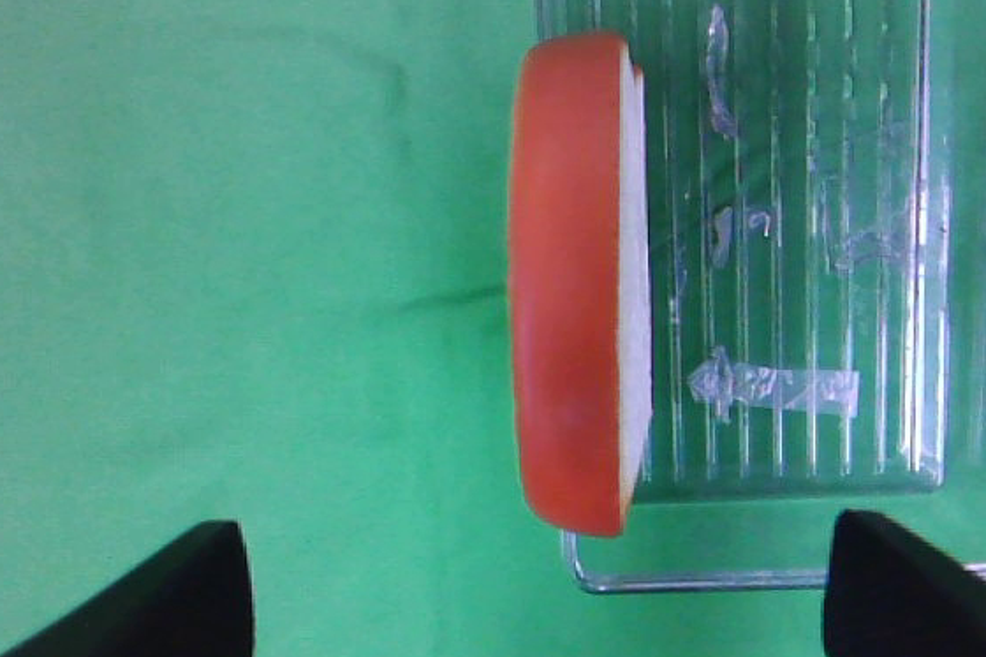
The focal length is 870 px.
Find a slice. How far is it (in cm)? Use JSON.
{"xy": [581, 282], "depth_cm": 14.6}
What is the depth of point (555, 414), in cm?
15.1
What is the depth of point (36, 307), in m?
0.29
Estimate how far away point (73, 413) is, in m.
0.30
